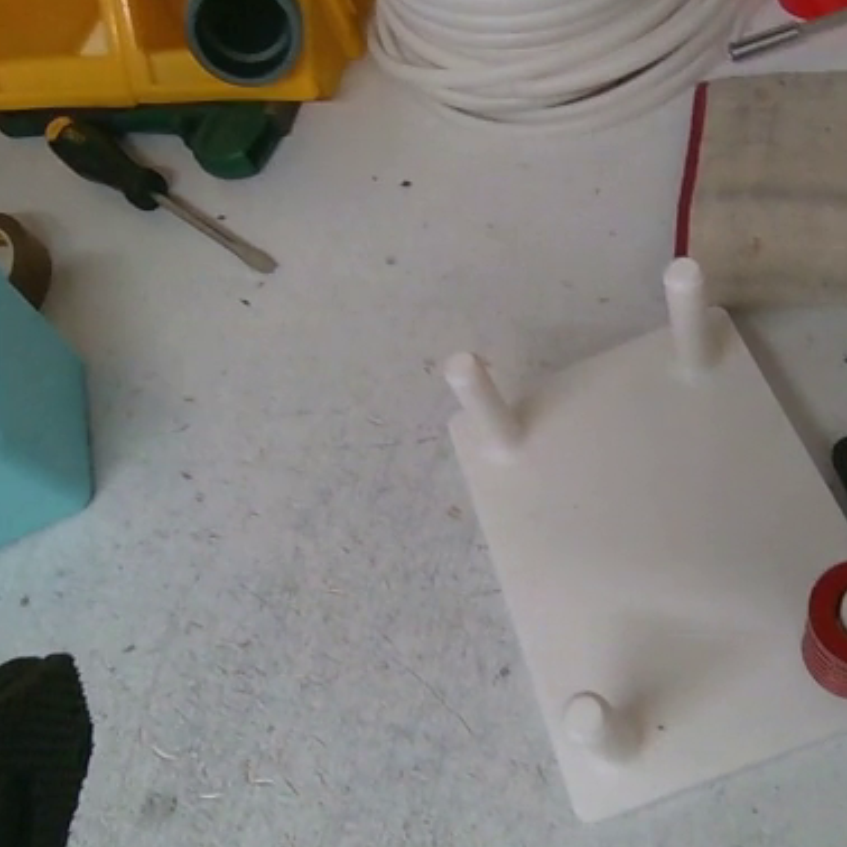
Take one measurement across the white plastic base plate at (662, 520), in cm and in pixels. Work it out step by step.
Physical size ≈ 15.9 cm
Edges: (601, 357), (748, 764)
Size in the image = √((748 - 601)² + (764 - 357)²) = 433 px
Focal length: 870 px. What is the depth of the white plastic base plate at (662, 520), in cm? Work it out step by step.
Depth = focal length × physical size / size in the image = 870 × 15.9 / 433 = 31.9 cm
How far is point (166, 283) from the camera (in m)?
0.459
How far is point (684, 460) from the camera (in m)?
0.325
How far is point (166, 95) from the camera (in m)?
0.490
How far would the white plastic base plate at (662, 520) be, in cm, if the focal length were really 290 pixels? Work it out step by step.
Depth = focal length × physical size / size in the image = 290 × 15.9 / 433 = 10.6 cm
